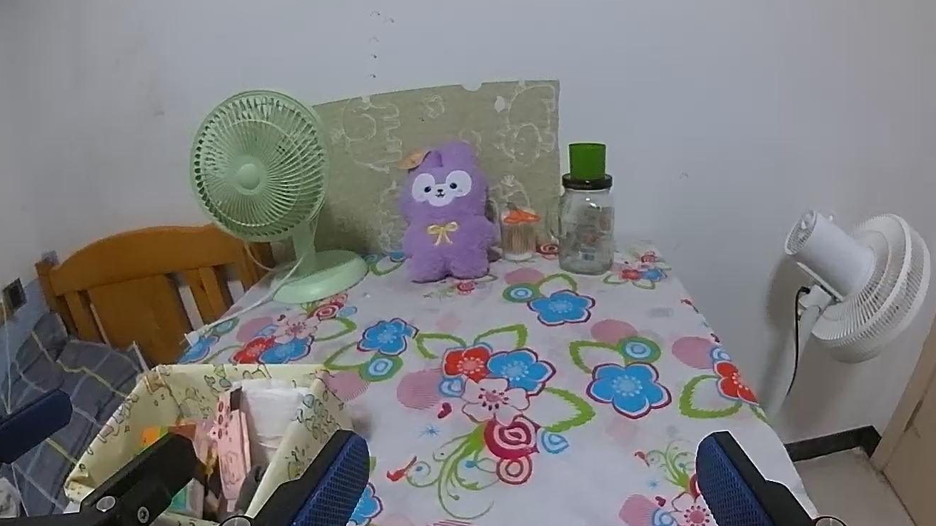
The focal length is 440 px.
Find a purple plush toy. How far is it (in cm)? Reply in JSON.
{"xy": [449, 234], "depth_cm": 62.4}
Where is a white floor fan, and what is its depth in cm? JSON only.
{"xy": [869, 272], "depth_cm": 58.8}
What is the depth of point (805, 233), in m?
0.63
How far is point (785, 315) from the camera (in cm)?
86.4
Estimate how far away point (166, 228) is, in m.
0.69
